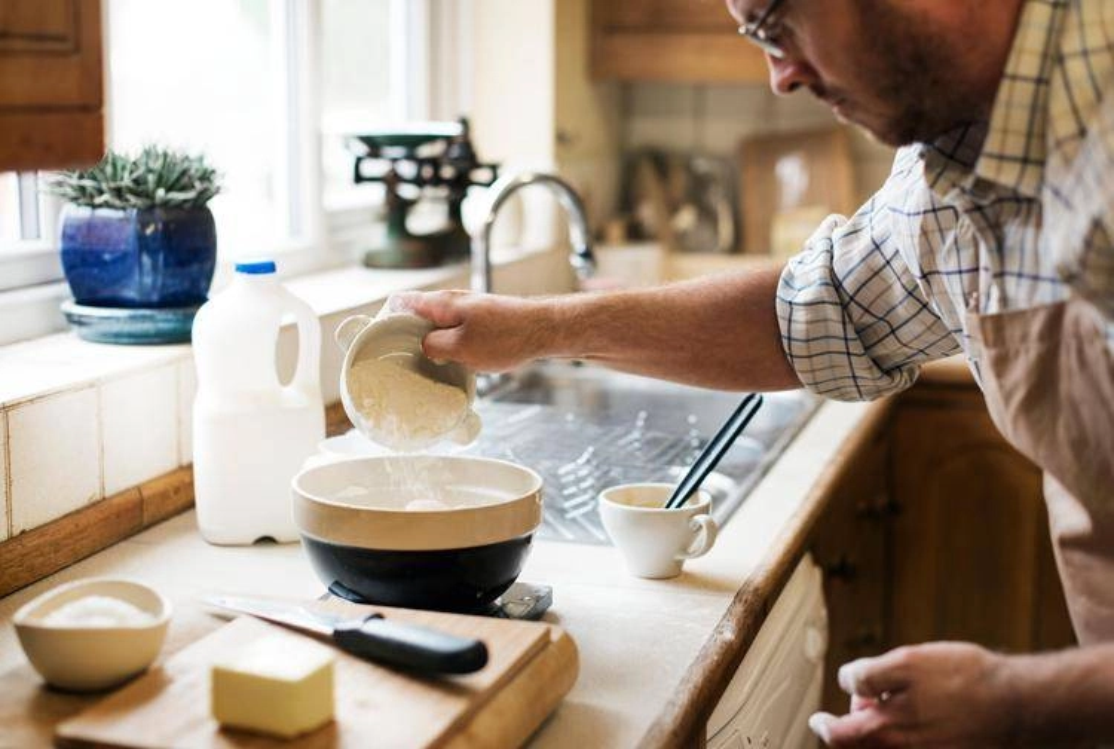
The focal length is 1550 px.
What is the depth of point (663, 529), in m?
1.626
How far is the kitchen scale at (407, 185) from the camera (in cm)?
266.0
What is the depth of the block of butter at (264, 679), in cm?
109.8
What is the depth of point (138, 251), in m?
1.865
